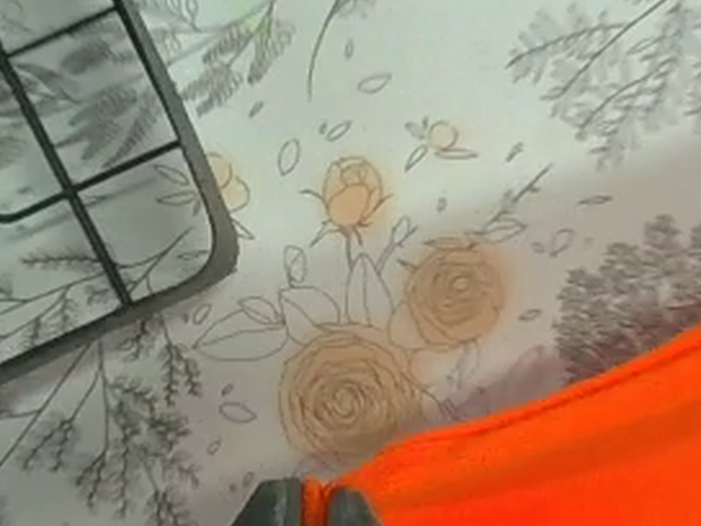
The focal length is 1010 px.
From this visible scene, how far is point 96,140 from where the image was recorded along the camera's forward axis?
275 millimetres

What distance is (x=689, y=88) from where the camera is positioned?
29.3cm

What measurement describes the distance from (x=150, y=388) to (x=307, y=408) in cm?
4.3

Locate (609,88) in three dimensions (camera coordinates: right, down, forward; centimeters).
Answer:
(7.2, -4.8, 29.0)

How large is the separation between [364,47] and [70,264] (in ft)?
0.325

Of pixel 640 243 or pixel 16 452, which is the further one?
pixel 640 243

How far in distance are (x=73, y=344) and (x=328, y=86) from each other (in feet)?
0.323

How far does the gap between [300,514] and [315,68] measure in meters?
0.177

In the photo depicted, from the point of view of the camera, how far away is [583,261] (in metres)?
0.287

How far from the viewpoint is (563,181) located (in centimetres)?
28.7

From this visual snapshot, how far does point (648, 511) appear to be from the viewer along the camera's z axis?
0.245 meters

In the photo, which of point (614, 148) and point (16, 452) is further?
point (614, 148)

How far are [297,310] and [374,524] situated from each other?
0.156m

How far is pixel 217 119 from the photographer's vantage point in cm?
27.9

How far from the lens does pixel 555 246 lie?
0.939ft

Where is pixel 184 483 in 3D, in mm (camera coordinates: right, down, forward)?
(-46, 60, 272)

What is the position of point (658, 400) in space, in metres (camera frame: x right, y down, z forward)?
(0.075, 0.034, 0.246)

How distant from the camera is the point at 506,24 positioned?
11.36 inches

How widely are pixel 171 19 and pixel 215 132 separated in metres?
0.032

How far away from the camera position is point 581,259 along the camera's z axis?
0.940 feet
